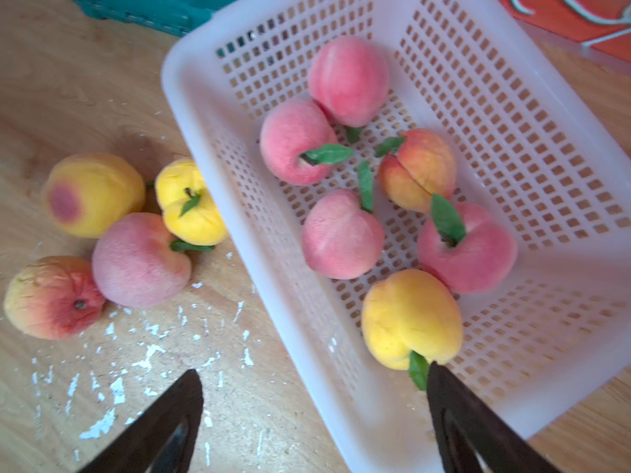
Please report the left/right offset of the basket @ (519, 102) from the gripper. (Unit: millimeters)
That's 169 millimeters to the right.

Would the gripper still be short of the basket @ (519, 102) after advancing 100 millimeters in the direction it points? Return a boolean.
True

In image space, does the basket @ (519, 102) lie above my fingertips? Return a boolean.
True.

